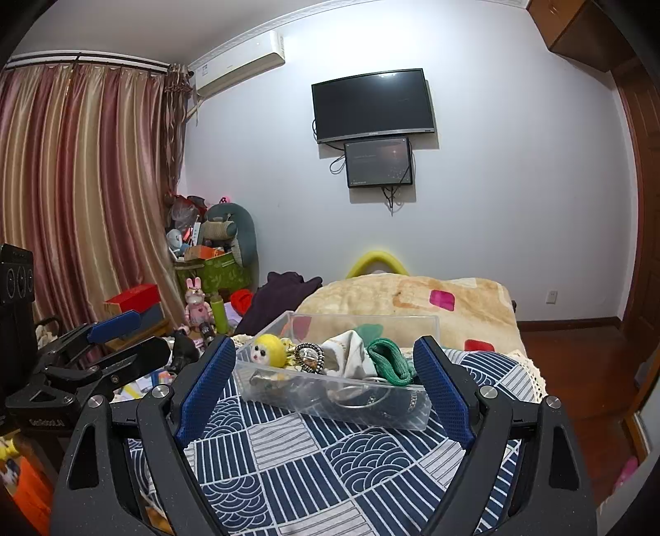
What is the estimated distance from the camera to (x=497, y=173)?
3.853ft

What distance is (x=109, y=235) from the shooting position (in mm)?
1281

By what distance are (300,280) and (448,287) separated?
0.64 metres

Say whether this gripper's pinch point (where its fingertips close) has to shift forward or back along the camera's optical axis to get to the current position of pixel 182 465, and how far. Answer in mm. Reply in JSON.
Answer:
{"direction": "back", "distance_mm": 85}

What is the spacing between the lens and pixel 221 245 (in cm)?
180.9

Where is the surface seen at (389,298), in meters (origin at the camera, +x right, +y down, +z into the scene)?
(0.206, 0.077, 0.774)

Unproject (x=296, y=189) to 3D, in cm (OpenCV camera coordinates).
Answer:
(-18.4, -57.6, 168.0)

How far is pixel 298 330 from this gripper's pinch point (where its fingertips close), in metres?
0.32

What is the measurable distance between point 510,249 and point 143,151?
2.67 metres

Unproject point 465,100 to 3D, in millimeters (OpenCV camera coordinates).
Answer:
(864, -1048, 1096)

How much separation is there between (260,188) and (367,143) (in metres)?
0.85

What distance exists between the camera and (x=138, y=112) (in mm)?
1283

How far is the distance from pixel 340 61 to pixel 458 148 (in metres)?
0.98

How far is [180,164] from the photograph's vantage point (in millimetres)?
1891

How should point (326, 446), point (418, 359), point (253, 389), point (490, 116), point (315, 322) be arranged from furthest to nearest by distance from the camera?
point (490, 116)
point (315, 322)
point (253, 389)
point (326, 446)
point (418, 359)

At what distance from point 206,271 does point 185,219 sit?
631 mm

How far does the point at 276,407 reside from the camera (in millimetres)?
305

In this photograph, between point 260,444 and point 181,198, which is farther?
point 181,198

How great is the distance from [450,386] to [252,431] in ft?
0.92

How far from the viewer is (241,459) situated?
220mm

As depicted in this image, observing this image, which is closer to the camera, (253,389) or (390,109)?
(253,389)

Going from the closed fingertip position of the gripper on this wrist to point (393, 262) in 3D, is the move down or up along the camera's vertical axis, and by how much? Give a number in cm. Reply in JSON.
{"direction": "up", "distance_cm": 11.2}

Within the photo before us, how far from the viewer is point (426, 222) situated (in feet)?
4.73

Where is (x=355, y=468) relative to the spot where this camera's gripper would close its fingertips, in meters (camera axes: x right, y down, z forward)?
(0.031, 0.157, 0.069)

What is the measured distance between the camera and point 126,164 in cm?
131.5

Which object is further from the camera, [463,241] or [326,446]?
[463,241]

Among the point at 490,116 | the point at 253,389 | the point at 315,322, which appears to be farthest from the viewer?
the point at 490,116
